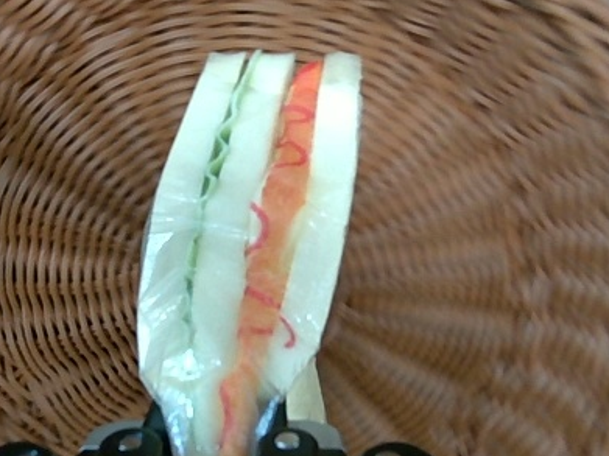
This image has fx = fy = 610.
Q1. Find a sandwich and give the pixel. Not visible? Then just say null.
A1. (x=259, y=240)

